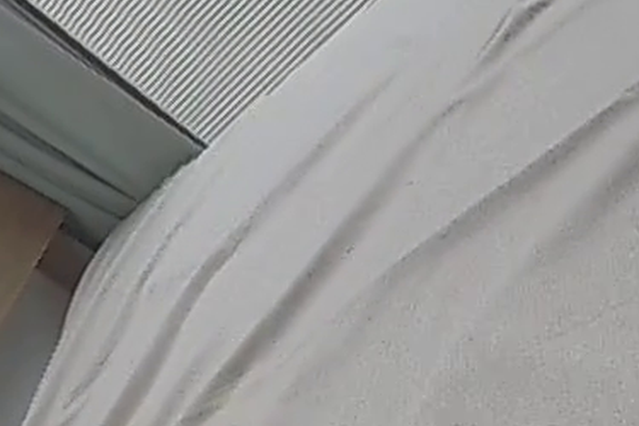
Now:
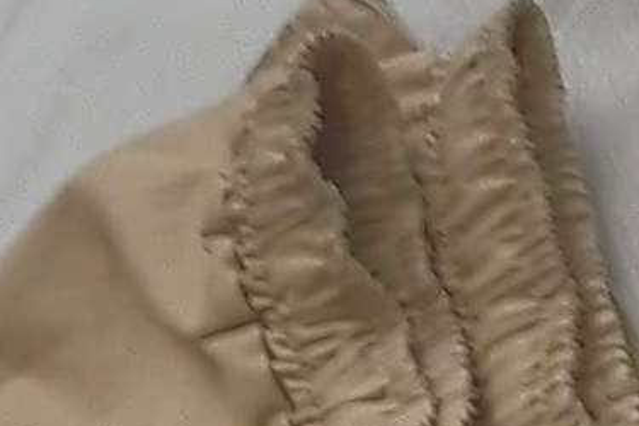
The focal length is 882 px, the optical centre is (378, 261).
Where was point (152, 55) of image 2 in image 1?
[557, 402]
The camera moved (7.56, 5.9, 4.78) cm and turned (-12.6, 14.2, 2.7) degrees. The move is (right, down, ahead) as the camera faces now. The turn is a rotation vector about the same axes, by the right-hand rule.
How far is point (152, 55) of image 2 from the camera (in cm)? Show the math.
Match in image 1: (557, 402)
Lens distortion: too large to triangulate
Depth: about 35.4 cm
